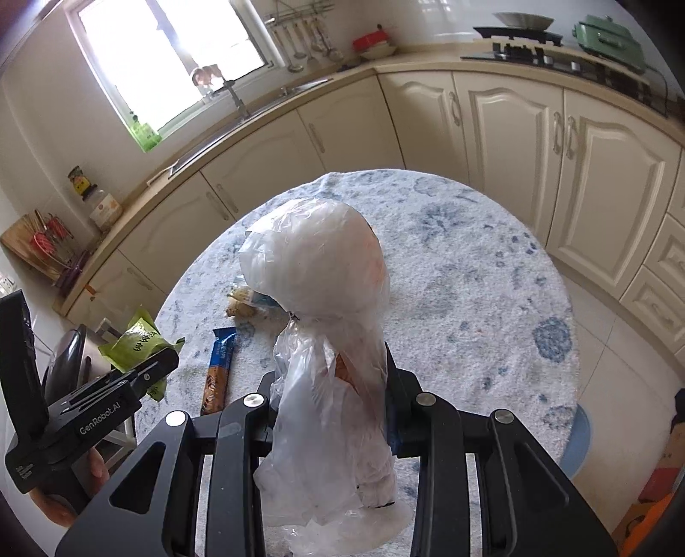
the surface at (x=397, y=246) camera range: 27.5 cm
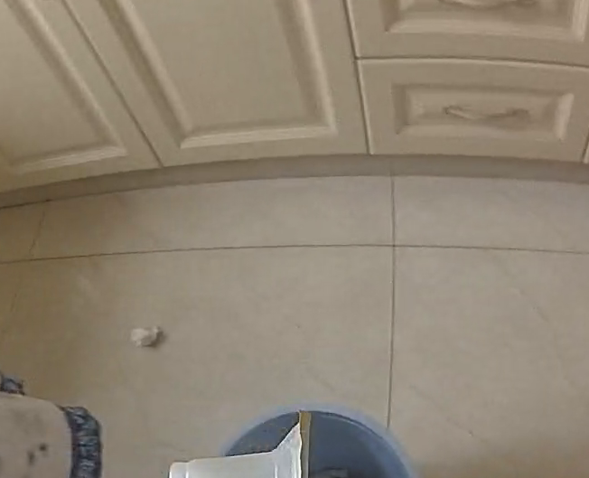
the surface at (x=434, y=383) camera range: 82.3 cm
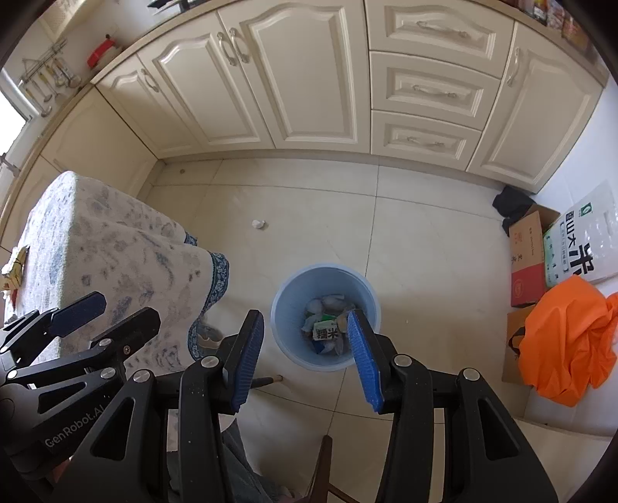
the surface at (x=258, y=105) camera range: 72.7 cm
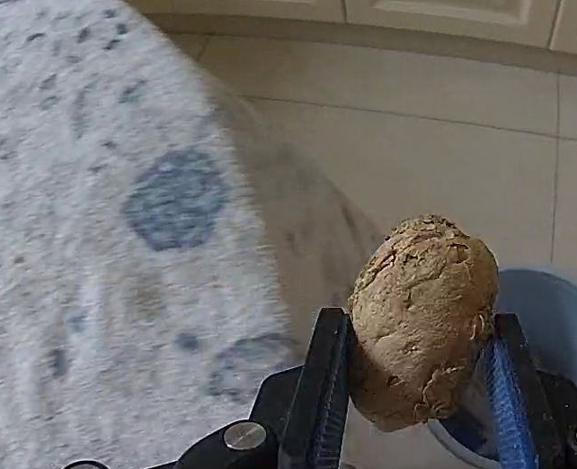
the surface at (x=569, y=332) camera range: 64.8 cm
